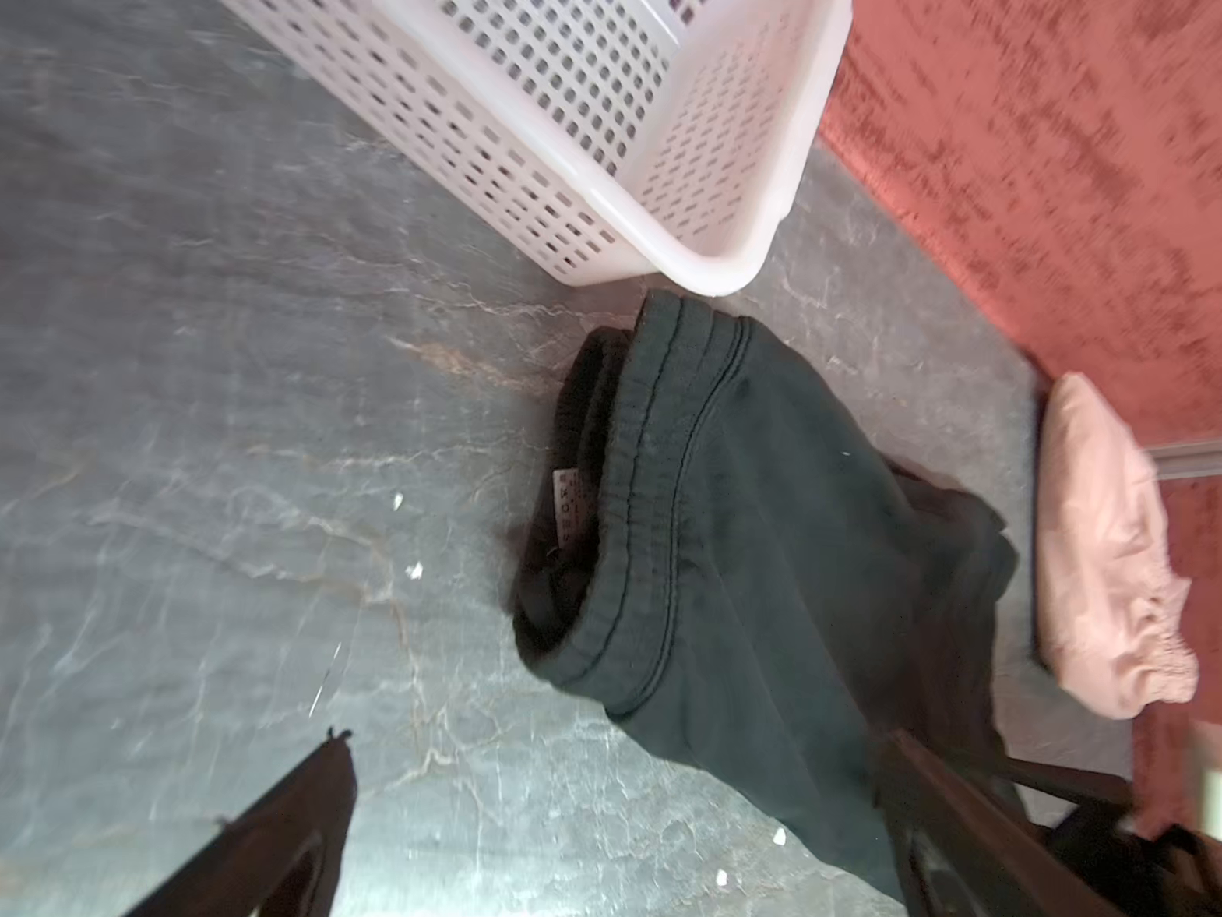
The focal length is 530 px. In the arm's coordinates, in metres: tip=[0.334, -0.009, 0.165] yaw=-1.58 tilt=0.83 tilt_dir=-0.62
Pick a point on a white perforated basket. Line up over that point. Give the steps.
White perforated basket: at (602, 137)
Spot straight below the gripper: (414, 653)
Error right in the picture: about 0.084 m
Error up in the picture: about 0.261 m
Picture right, in the arm's axes = (cos(yaw), sin(yaw)) = (cos(-1.58), sin(-1.58)) = (-0.009, -1.000)
Picture up, in the arm's axes = (-sin(yaw), cos(yaw)) = (1.000, -0.009)
Move = error right * picture right + error up * picture up = 0.084 * (-0.009, -1.000) + 0.261 * (1.000, -0.009) = (0.260, -0.086) m
Goal = tip + move = (0.334, -0.009) + (0.260, -0.086) = (0.594, -0.095) m
Length of the move = sqrt(0.260^2 + (-0.086)^2) = 0.274 m
Lined up before the move (within 0.02 m)? 0.274 >= 0.02, so no
